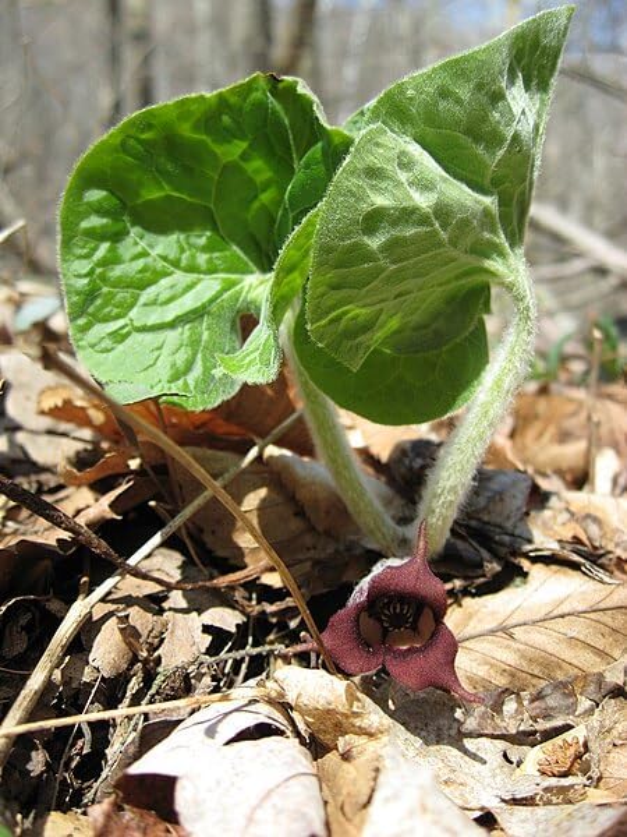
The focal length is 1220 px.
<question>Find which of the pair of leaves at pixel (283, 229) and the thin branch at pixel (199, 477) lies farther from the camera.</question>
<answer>The pair of leaves.</answer>
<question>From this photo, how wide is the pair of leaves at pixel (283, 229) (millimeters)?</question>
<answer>Around 98 mm.</answer>
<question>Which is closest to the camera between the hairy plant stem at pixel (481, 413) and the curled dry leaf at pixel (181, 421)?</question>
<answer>The hairy plant stem.</answer>
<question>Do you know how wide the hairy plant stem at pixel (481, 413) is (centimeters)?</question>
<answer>Around 0.7 cm.</answer>
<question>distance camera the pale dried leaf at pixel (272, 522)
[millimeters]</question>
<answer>Around 270 mm.</answer>
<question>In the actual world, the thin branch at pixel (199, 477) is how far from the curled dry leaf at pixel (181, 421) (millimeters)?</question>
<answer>Around 75 mm.</answer>
